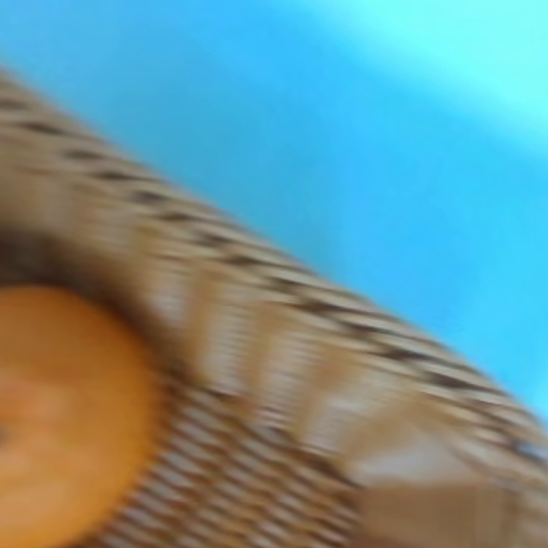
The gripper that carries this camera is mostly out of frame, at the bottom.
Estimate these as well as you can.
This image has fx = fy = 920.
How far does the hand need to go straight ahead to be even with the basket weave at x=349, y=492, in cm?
~17.8 cm

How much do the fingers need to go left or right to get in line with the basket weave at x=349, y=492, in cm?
Right: 2.6 cm

